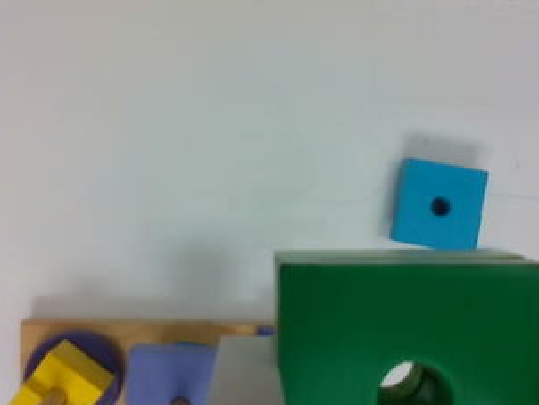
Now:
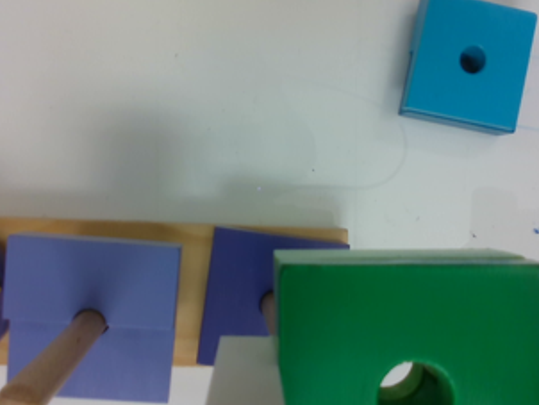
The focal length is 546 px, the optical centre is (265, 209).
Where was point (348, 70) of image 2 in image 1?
[352, 208]
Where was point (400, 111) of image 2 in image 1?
[391, 237]
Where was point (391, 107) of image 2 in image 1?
[384, 233]
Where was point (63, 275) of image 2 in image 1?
[163, 375]
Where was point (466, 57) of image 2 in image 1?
[436, 204]
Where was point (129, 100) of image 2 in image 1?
[196, 234]
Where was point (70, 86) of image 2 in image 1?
[155, 225]
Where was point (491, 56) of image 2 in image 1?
[455, 203]
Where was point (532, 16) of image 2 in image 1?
[485, 174]
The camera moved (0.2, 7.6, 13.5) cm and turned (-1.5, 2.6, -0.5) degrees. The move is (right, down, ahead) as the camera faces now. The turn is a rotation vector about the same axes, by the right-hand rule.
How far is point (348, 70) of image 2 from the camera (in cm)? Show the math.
Match in image 1: (352, 208)
Lens distortion: small
Corrected for the turn = (352, 208) rotated by (1.5, -2.6, 0.5) degrees = (327, 194)
Disparity in y = 194 − 70 = 124 px
Pixels from centre = 194 − 209 = -15 px
Depth = (focal length × move down − pixels from centre × move ahead) ÷ disparity = (546 × 7.6 − (-15) × 13.5) ÷ 124 = (4149.6 − (-202.5)) ÷ 124 = 4352.1 ÷ 124 = 35.1 cm
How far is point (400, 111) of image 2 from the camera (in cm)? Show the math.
Match in image 1: (391, 237)
Lens distortion: small
Corrected for the turn = (391, 237) rotated by (1.5, -2.6, 0.5) degrees = (365, 223)
Disparity in y = 223 − 111 = 112 px
Pixels from centre = 223 − 209 = 14 px
Depth = (focal length × move down − pixels from centre × move ahead) ÷ disparity = (546 × 7.6 − 14 × 13.5) ÷ 112 = (4149.6 − 189) ÷ 112 = 3960.6 ÷ 112 = 35.4 cm
